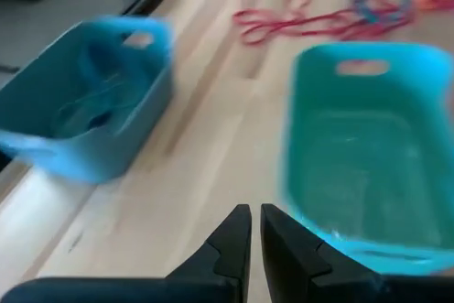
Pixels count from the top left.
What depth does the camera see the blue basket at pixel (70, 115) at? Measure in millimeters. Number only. 272
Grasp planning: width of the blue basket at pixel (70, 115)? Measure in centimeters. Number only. 15.3
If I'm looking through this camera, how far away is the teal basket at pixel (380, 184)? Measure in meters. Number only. 0.205
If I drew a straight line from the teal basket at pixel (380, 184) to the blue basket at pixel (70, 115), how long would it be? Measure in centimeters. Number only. 26.7
